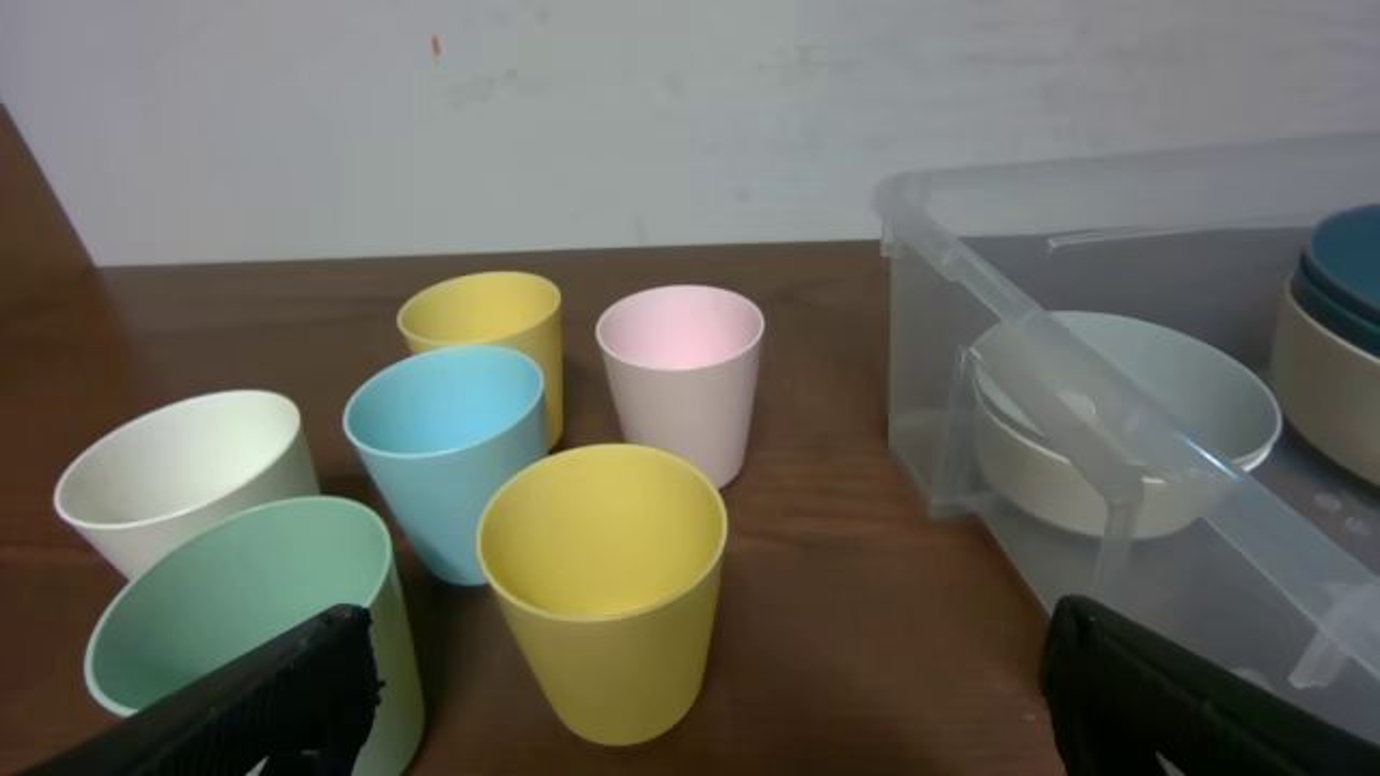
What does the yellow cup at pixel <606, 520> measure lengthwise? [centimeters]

10 cm

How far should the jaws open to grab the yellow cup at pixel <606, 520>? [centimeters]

7 cm

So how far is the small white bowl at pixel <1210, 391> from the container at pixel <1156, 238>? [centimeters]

9 cm

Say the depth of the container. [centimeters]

35 cm

